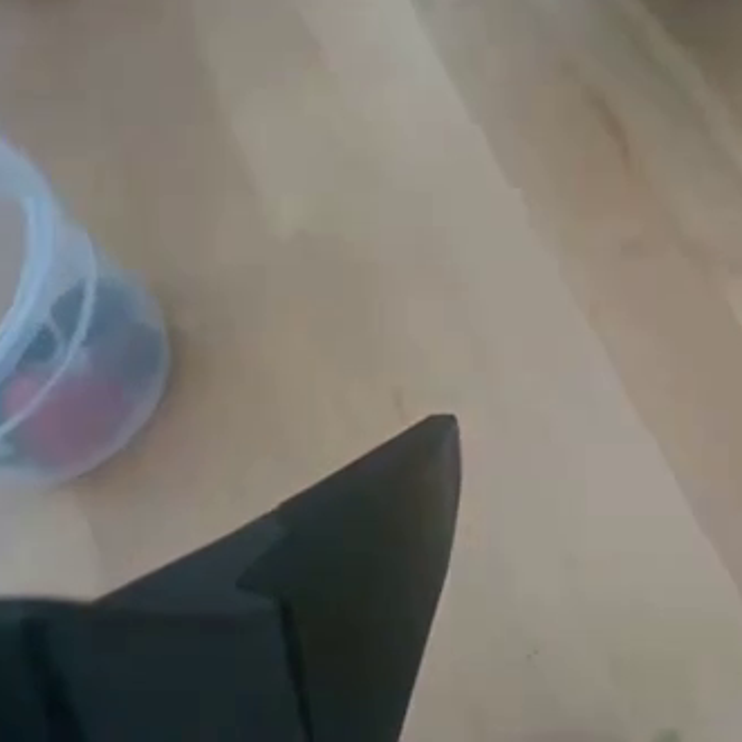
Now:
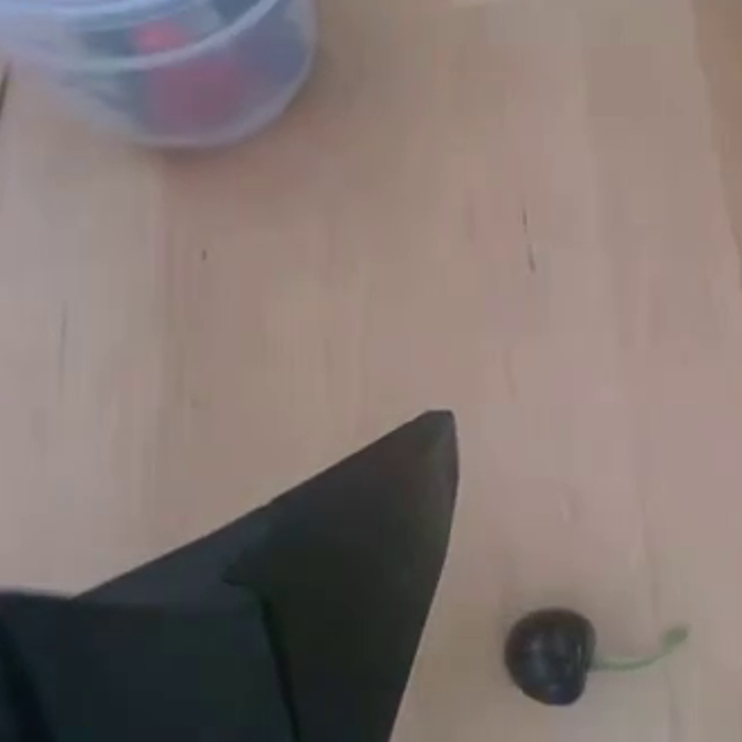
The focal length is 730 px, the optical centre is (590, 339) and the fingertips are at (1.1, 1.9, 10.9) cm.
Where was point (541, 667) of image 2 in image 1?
out of view
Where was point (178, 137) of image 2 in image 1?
[78, 464]
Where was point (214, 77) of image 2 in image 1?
[83, 393]
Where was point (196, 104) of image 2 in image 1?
[79, 426]
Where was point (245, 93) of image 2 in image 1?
[119, 397]
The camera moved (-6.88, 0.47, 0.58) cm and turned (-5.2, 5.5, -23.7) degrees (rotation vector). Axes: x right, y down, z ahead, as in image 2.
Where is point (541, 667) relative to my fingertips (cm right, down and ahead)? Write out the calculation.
Same point in image 1: out of view, so can't triangulate
Depth by eye ≈ 18.9 cm
Right of the camera = (x - centre x) * depth / focal length = (541 - 590) * 18.9 / 730 = -1.3 cm
Down from the camera = (y - centre y) * depth / focal length = (667 - 339) * 18.9 / 730 = 8.5 cm
Offset = (right, down, depth) - fingertips = (-1.3, 8.5, 18.9) - (1.1, 1.9, 10.9) = (-2.4, 6.6, 8.0) cm
Between the fingers? no
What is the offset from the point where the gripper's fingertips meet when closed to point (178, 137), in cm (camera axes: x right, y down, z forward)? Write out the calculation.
Same point in image 1: (78, 464)
Lens distortion: small
With the camera's turn undone = (78, 464) rotated by (5.2, -5.5, 23.7) degrees = (-28, 158)
Parallax in x = -28 - 178 = -206 px
Pixels from centre = -28 - 590 = -618 px
Depth = (focal length * move right - pixels from centre * move ahead) / parallax = (730 * (-6.88) - (-618) * 0.58) / (-206) = (-5022.4 - (-358.44)) / (-206) = -4663.96 / (-206) = 22.6 cm
Right of the camera ≈ -12.9 cm
Down from the camera ≈ -6.3 cm
Offset = (right, down, depth) - fingertips = (-12.9, -6.3, 22.6) - (1.1, 1.9, 10.9) = (-14.0, -8.2, 11.7) cm
Between the fingers? no
